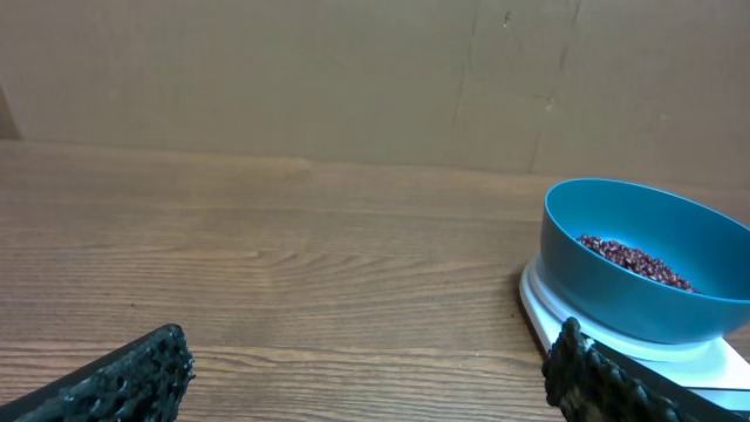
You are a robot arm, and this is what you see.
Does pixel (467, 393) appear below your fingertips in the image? yes
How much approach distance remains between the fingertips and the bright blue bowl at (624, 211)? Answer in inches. approximately 10.4 in
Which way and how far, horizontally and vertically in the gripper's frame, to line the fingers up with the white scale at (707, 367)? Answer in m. right by 0.248 m, then down by 0.157 m
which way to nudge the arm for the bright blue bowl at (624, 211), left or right right
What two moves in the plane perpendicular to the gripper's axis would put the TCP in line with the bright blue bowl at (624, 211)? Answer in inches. right by 9.6 in, then down by 3.6 in
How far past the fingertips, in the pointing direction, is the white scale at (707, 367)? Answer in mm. approximately 133 mm
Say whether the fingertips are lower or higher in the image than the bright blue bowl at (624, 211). lower
